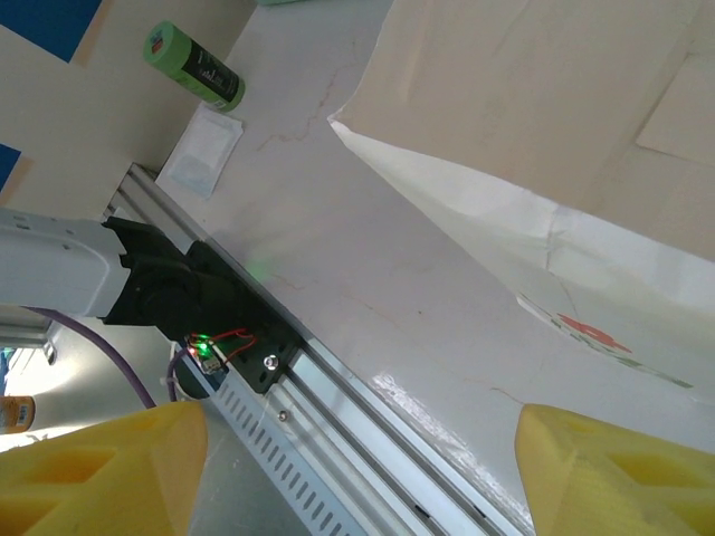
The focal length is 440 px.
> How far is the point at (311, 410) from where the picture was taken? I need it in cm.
Approximately 39.6 centimeters
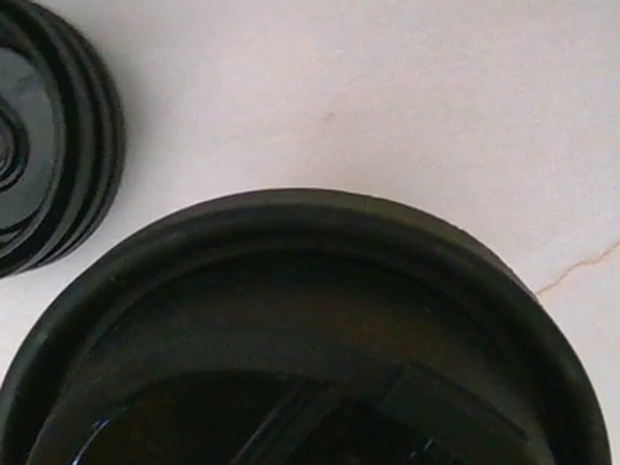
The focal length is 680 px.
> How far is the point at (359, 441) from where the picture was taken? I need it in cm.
Approximately 7.9 centimeters
